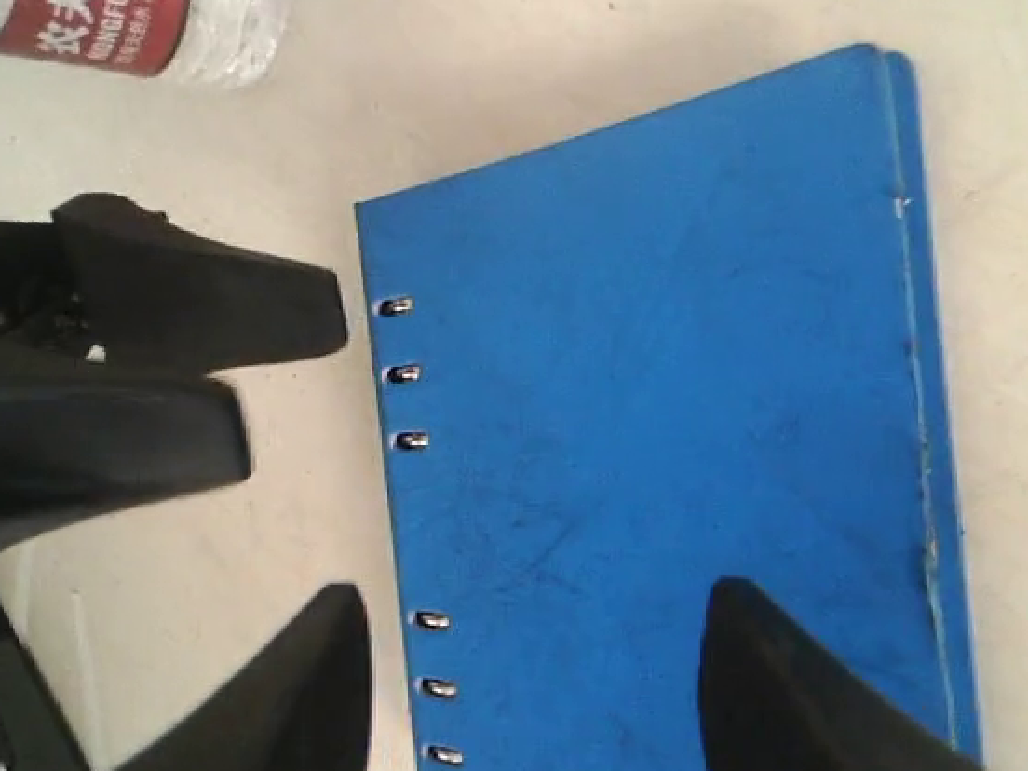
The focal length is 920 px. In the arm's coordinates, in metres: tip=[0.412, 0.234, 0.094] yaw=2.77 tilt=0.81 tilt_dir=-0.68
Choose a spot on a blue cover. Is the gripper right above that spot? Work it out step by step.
Blue cover: pixel (673, 338)
Where the gripper would land: (826, 534)
Error right in the image ≈ -0.036 m
Error up in the image ≈ 0.037 m
Image right, in the arm's axes = (cos(yaw), sin(yaw)) = (cos(2.77), sin(2.77)) = (-0.932, 0.363)
Image up, in the arm's axes = (-sin(yaw), cos(yaw)) = (-0.363, -0.932)
Move = error right · image right + error up · image up = -0.036 · (-0.932, 0.363) + 0.037 · (-0.363, -0.932) = (0.020, -0.048) m
Goal = tip + move = (0.412, 0.234) + (0.020, -0.048) = (0.432, 0.186) m
Distance to move = √(0.020² + (-0.048)²) = 0.052 m
Lined up (within 0.02 m)? 0.052 ≥ 0.02, so no
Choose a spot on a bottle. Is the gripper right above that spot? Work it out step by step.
Bottle: pixel (189, 40)
Where the gripper would land: (826, 534)
Error right in the image ≈ -0.214 m
Error up in the image ≈ 0.120 m
Image right, in the arm's axes = (cos(yaw), sin(yaw)) = (cos(2.77), sin(2.77)) = (-0.932, 0.363)
Image up, in the arm's axes = (-sin(yaw), cos(yaw)) = (-0.363, -0.932)
Move = error right · image right + error up · image up = -0.214 · (-0.932, 0.363) + 0.120 · (-0.363, -0.932) = (0.156, -0.190) m
Goal = tip + move = (0.412, 0.234) + (0.156, -0.190) = (0.568, 0.044) m
Distance to move = √(0.156² + (-0.190)²) = 0.246 m
Lined up (within 0.02 m)? 0.246 ≥ 0.02, so no
